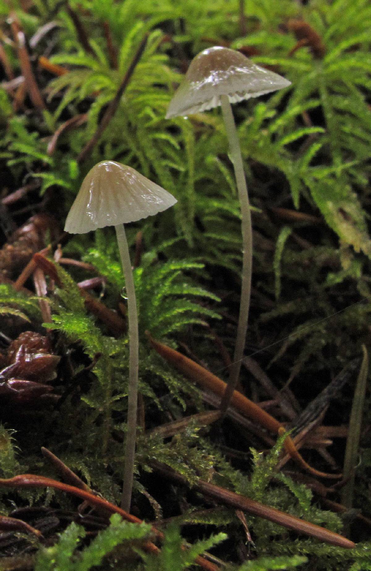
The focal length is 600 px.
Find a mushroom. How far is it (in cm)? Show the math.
Position in the image: (206, 95)
Endpoints: (218, 46), (226, 406)
Size in the image = sqrt((226 - 218)^2 + (406 - 46)^2) = 360 px
Actual size ≈ 4.7 cm
Distance = focal length * actual size / size in the image = 600 * 4.7 / 360 = 7.8 cm
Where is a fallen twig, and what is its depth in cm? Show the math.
Position in the image: (113, 104)
Endpoints: (79, 163), (147, 35)
Size in the image = sqrt((147 - 79)^2 + (163 - 35)^2) = 145 px
Actual size ≈ 2.4 cm
Distance = focal length * actual size / size in the image = 600 * 2.4 / 145 = 9.9 cm
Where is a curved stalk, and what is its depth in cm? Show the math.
Position in the image: (245, 251)
Endpoints: (224, 410), (227, 95)
Size in the image = sqrt((227 - 224)^2 + (410 - 95)^2) = 315 px
Actual size ≈ 4.3 cm
Distance = focal length * actual size / size in the image = 600 * 4.3 / 315 = 8.2 cm
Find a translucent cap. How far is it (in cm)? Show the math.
Position in the image: (221, 81)
Endpoints: (175, 93), (283, 77)
Size in the image = sqrt((283 - 175)^2 + (93 - 77)^2) = 109 px
Actual size ≈ 1.4 cm
Distance = focal length * actual size / size in the image = 600 * 1.4 / 109 = 7.7 cm
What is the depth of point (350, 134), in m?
0.11
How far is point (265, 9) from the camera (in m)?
0.12
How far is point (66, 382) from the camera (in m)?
0.08
